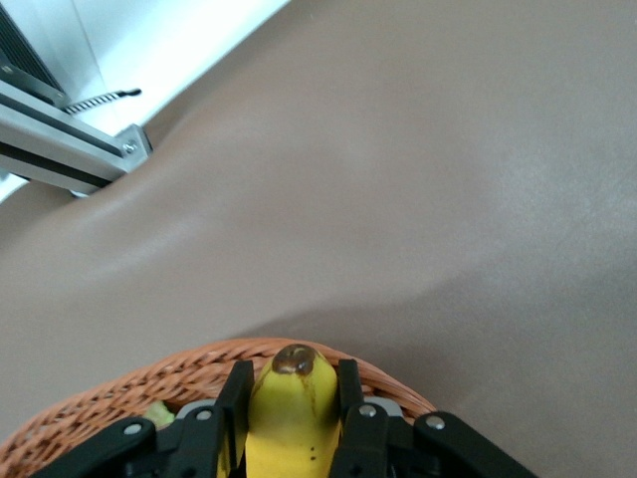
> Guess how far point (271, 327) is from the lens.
26.1cm
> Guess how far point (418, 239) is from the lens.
24.0cm
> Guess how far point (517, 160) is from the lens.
22.9cm
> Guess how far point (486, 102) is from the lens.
24.0cm
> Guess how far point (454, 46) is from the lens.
25.2cm
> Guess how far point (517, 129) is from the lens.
23.2cm
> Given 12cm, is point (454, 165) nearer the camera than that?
No
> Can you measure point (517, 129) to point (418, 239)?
8.9cm
